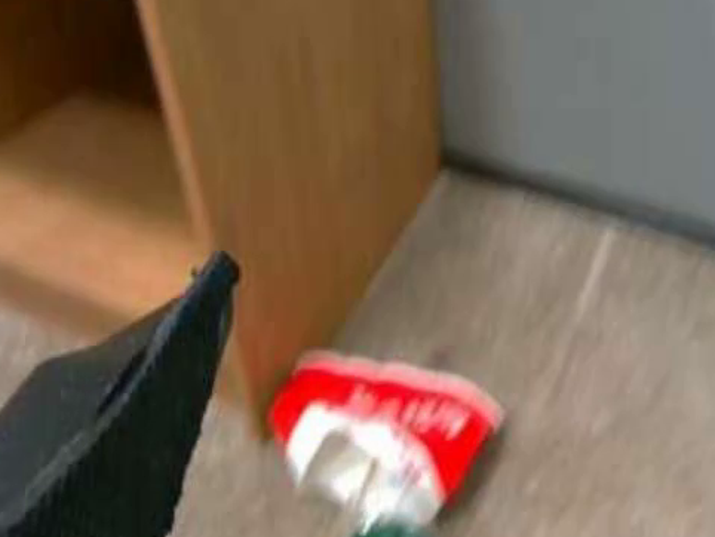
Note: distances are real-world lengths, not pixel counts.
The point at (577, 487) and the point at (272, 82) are 0.30 m apart.
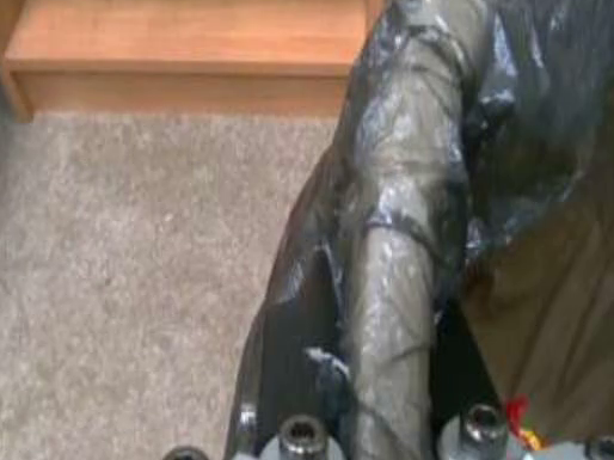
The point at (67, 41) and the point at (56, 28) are 0.02 m apart.
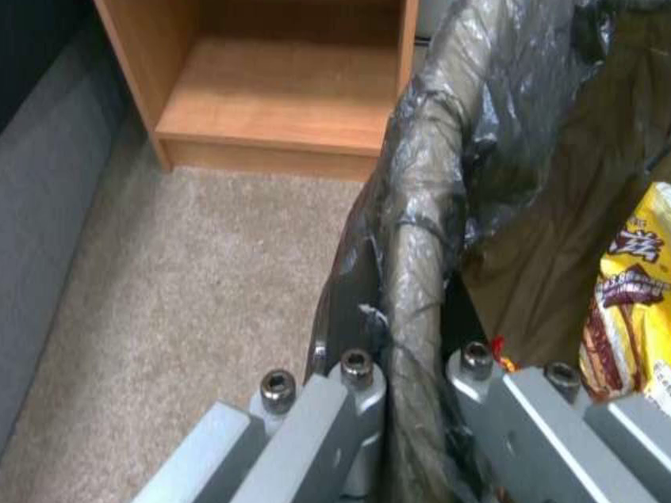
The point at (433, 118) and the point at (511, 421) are 0.07 m apart.
